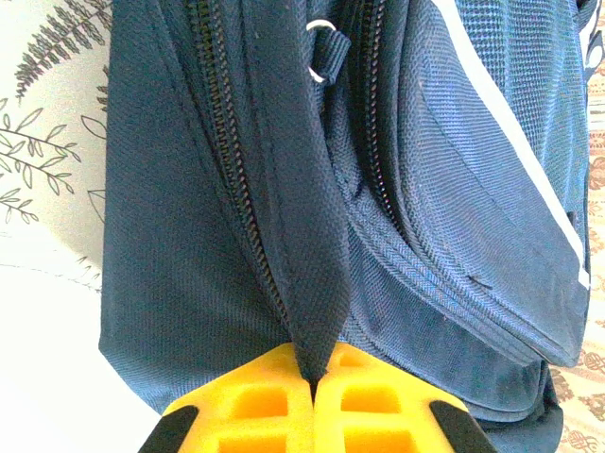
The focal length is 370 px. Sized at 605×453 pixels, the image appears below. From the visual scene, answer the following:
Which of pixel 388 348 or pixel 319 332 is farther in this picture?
pixel 388 348

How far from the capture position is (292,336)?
3.31 inches

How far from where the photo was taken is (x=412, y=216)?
0.115 metres

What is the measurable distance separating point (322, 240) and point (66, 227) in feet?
0.287

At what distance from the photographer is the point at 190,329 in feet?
0.375

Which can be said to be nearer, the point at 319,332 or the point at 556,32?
the point at 319,332

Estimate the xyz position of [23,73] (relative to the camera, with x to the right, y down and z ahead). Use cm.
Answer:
(-8.0, -4.4, 10.3)

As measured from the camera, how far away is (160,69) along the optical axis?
0.097 m

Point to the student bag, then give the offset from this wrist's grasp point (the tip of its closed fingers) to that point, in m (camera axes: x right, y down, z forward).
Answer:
(180, 283), offset (-0.040, -0.017, 0.019)

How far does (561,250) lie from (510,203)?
0.079m

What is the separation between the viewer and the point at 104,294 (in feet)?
0.393

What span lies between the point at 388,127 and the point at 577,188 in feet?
0.662

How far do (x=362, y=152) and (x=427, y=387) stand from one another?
0.065 meters

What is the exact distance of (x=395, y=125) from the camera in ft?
0.341

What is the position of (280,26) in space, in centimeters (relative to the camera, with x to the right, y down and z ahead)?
(-0.6, -4.6, 8.4)

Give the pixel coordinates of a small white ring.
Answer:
(323,49)

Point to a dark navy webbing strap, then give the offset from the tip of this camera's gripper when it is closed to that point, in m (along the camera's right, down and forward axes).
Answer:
(307, 216), offset (-0.001, -0.037, -0.012)

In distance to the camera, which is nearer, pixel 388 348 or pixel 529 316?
pixel 388 348

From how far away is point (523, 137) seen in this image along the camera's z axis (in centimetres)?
17.1

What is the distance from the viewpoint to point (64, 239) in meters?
0.116
